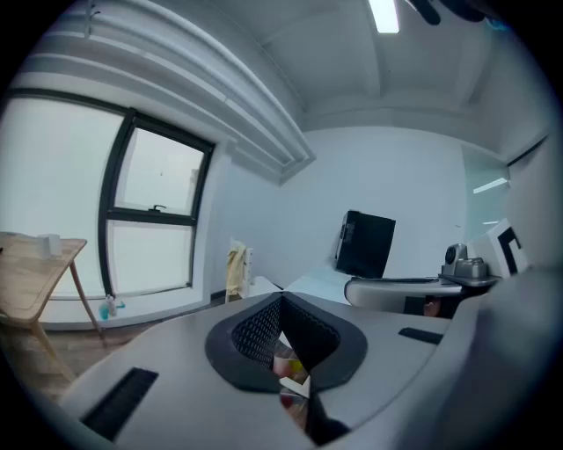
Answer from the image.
Q1. How far off is pixel [186, 154] from whoever took this picture? In mm, please. Number only.
A1. 1103

Q2. Depth estimate for pixel [339, 126], please. In mm, please. Number only.
A2. 1534

Q3. How far away from the viewer does the point at [234, 270] sit? In mm, please. Number only.
A3. 898

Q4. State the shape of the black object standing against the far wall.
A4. Roughly rectangular

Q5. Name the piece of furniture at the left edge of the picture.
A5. A wooden table

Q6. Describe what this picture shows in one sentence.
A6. A fisheye view from a gripper shows a bright, pale-walled room with large dark-framed windows, a wooden table on the left, and a black boxy object near the far wall.

